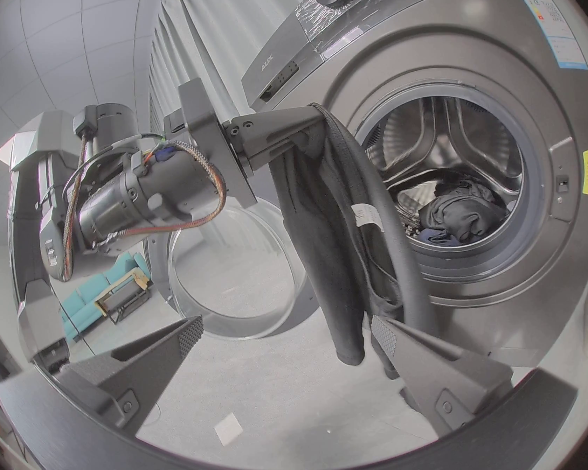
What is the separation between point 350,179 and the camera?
136 millimetres

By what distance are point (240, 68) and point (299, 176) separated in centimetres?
115.9

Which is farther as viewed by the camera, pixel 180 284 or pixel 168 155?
pixel 180 284

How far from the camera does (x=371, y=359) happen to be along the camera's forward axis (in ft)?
1.559

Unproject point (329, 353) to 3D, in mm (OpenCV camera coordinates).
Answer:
(125, 409, 561)

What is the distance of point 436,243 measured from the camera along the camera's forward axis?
34.4cm

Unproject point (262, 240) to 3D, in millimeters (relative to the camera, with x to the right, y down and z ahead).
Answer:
(-62, 11, 359)

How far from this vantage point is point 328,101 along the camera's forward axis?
253 millimetres

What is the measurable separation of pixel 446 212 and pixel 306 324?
0.648 metres

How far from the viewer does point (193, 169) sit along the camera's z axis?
0.366 feet

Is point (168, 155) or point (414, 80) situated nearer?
point (168, 155)

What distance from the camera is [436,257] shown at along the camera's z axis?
12.71 inches

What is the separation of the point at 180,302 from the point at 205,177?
33.5cm

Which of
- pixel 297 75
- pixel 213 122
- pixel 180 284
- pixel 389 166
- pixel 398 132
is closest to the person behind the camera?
pixel 213 122

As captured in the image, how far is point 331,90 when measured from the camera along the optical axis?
236mm

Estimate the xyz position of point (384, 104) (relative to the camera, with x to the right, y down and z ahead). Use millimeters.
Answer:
(128, -180, 203)

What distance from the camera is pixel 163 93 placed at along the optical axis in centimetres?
134.4

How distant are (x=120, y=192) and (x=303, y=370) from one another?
685 mm

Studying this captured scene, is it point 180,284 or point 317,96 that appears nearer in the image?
point 317,96

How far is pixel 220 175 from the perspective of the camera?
0.114m

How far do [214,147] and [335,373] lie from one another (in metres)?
0.651

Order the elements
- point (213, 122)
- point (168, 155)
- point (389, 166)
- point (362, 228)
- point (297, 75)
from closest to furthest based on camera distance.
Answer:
point (213, 122) < point (168, 155) < point (362, 228) < point (297, 75) < point (389, 166)

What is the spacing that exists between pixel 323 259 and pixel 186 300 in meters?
0.356
